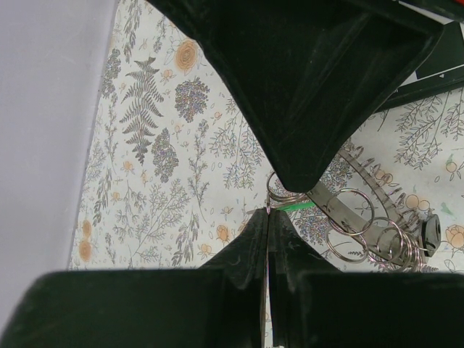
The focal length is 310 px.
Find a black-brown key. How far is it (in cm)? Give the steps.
Location: (429, 230)
Opposite edges: (431, 214), (431, 257)
Apparent size = 257 − 214 = 43 px
Physical size ≈ 3.4 cm
Distance = focal length × physical size / apparent size = 310 × 3.4 / 43 = 24.5 cm
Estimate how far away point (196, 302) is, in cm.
3.1
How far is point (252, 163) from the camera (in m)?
0.361
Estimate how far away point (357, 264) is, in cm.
30.2
